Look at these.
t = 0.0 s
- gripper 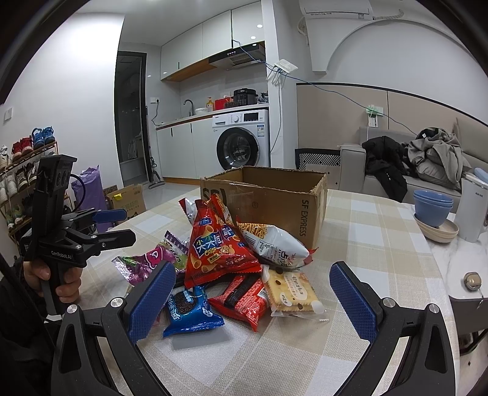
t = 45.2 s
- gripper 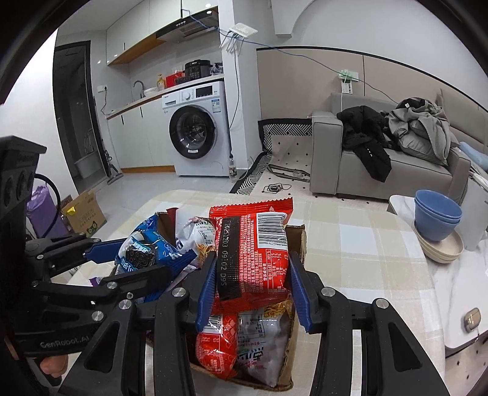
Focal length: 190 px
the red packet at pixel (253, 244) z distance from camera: 117 mm
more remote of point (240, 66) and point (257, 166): Point (257, 166)
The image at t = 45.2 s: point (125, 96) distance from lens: 2019 mm
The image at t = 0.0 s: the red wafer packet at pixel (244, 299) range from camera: 195 mm
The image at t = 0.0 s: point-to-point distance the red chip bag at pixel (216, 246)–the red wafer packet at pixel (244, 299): 69 mm
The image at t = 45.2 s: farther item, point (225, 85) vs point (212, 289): Point (225, 85)
